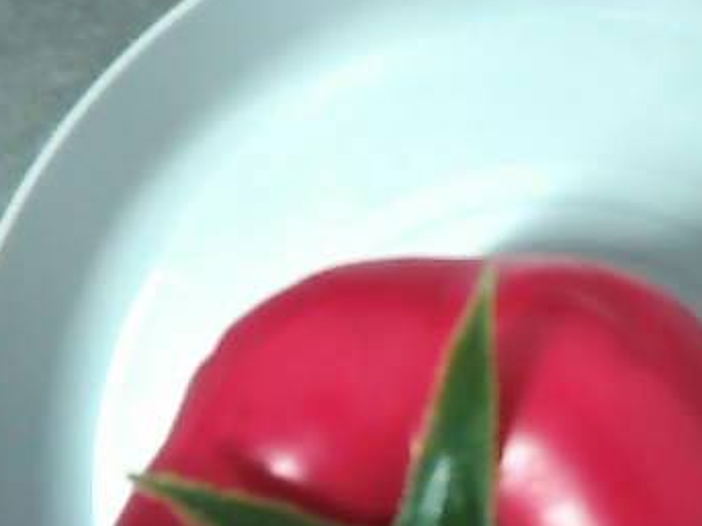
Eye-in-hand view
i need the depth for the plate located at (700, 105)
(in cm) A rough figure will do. 13
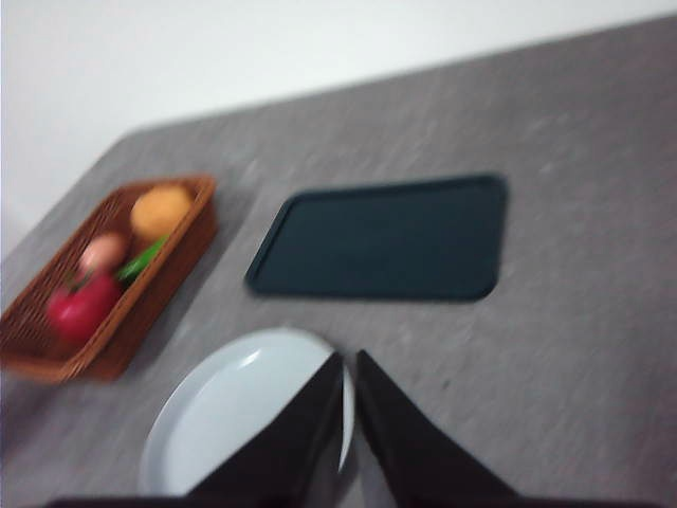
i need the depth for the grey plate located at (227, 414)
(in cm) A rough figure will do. 41
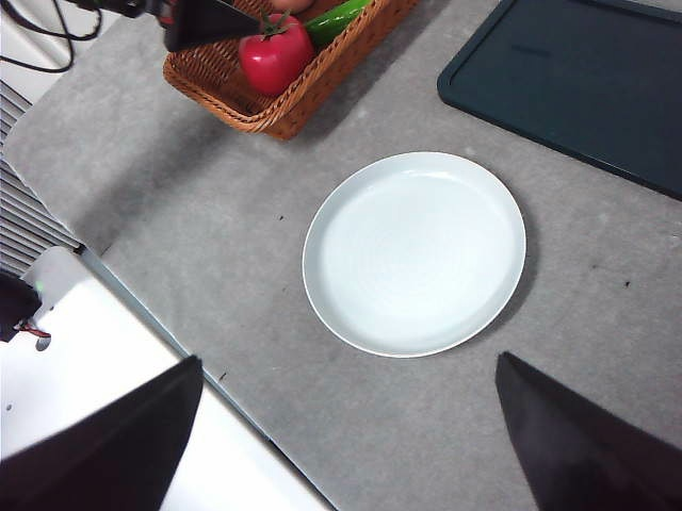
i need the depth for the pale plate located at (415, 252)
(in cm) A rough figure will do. 41
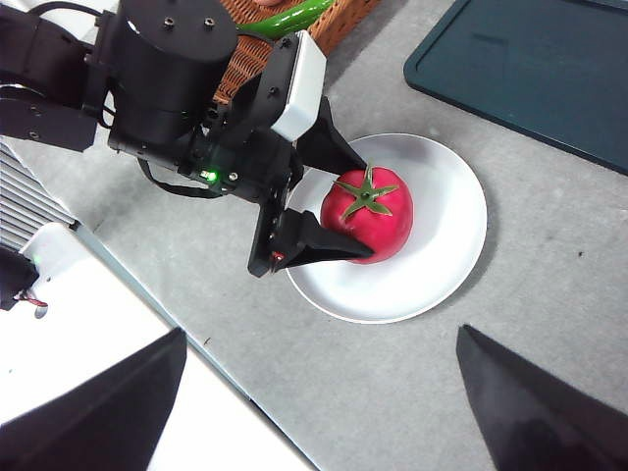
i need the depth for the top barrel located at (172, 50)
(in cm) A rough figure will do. 21
